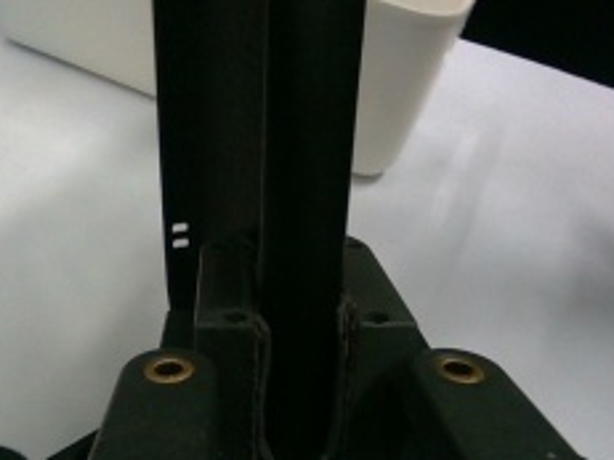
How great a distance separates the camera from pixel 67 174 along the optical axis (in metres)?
0.28

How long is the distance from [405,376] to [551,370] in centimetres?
20.1

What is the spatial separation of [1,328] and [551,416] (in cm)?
21.5

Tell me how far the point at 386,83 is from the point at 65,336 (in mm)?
183

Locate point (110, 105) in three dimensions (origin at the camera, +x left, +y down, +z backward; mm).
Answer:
(114, -73, -327)

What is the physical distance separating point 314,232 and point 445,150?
0.30 meters

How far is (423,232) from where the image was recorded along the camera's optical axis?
30.1 cm

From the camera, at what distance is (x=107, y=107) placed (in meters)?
0.33

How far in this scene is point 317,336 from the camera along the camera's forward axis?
82 millimetres

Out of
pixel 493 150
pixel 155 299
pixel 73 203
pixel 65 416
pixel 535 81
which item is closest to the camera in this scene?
pixel 65 416

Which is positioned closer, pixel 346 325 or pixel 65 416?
pixel 346 325

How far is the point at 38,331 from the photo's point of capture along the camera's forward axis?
0.680 feet

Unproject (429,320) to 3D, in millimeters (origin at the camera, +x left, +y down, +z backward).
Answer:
(-52, 39, -257)

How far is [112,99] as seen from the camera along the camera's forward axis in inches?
13.07

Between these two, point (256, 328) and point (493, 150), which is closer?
point (256, 328)

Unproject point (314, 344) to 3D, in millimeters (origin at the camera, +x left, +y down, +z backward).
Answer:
(-1, 16, -82)

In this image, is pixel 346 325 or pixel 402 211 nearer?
pixel 346 325

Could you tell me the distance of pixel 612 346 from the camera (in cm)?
27.0

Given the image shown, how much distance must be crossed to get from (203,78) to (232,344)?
0.08m

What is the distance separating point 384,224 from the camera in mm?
299

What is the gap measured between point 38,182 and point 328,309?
0.760 ft

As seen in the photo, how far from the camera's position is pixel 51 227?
9.74 inches

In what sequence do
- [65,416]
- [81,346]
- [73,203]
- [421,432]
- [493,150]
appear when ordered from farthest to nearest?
[493,150] > [73,203] > [81,346] > [65,416] > [421,432]
